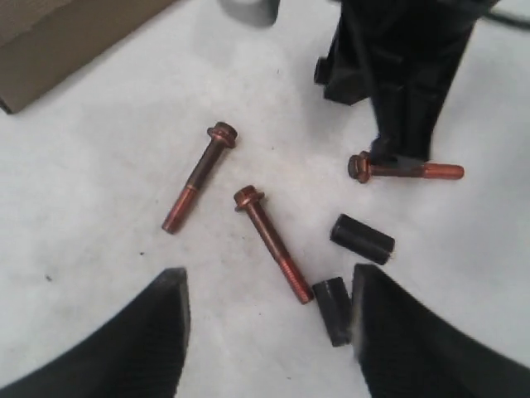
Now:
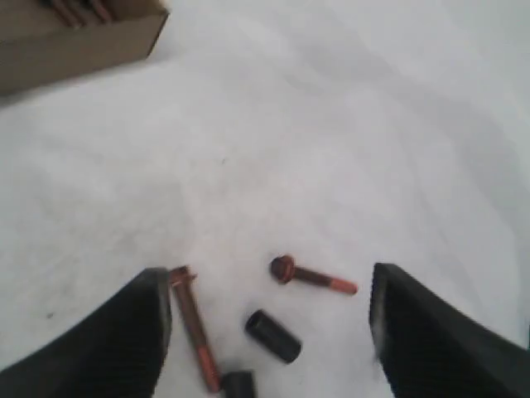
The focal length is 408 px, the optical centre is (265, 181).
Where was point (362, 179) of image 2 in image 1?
hidden
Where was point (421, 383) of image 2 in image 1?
on the gripper
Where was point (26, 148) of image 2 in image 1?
[83, 163]
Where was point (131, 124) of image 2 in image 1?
[164, 120]
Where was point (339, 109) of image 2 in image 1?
hidden
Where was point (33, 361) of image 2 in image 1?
on the gripper
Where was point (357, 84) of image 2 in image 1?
hidden
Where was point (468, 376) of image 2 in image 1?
on the gripper
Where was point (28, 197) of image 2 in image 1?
[92, 202]
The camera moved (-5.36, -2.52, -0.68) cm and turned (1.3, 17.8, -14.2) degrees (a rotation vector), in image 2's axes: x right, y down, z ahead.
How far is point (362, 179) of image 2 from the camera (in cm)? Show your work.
In image 1: hidden, so can't triangulate
Depth ≈ 31.2 cm
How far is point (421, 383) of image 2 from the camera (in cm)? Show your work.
In image 1: it moves with the camera, so can't triangulate
Depth ≈ 8.7 cm
